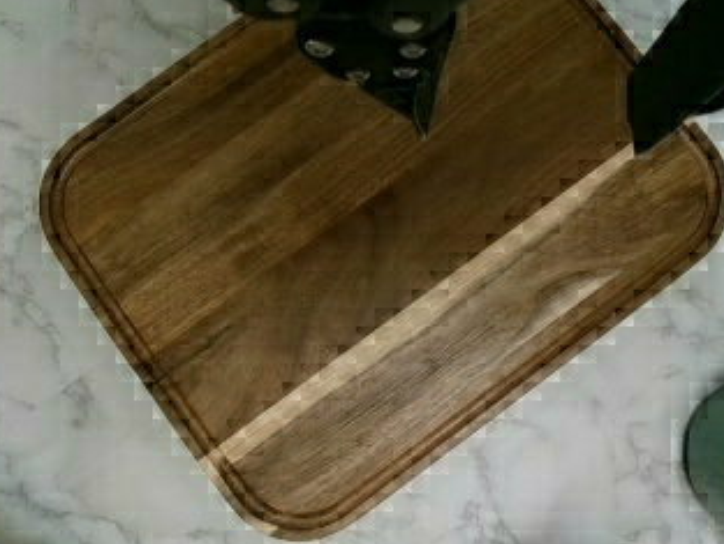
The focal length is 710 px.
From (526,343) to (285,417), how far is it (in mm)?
163

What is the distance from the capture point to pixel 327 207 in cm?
47.5

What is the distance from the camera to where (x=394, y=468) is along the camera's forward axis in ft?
1.504

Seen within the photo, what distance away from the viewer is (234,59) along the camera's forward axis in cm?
48.9

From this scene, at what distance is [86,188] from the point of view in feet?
1.587

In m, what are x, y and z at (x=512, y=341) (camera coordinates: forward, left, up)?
(0.461, -0.098, -0.045)

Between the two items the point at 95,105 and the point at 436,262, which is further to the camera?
the point at 95,105

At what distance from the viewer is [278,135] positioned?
482 mm

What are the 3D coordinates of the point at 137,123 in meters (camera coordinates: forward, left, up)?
(0.488, 0.151, 0.100)

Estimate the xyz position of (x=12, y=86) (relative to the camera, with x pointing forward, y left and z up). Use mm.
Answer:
(505, 241, 128)

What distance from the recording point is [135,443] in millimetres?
478

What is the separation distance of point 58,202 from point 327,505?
267 mm

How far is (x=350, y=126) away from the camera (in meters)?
0.480

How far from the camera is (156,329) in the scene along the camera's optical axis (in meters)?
0.472

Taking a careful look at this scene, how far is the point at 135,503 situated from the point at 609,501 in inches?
12.15

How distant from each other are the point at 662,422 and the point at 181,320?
1.059 feet

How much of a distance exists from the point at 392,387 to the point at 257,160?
0.175 metres

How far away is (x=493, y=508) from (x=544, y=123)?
256 millimetres

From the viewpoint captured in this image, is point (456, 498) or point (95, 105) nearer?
point (456, 498)

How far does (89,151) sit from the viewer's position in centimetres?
48.9
